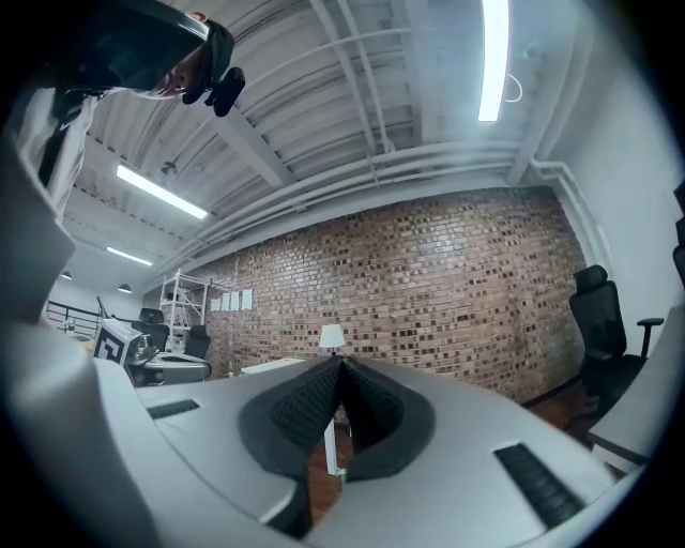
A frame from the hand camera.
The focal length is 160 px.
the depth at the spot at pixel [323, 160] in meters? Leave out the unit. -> 1.66
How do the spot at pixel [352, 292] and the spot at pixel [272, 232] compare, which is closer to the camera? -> spot at pixel [352, 292]
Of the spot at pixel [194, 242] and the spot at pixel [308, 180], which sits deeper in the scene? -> spot at pixel [194, 242]
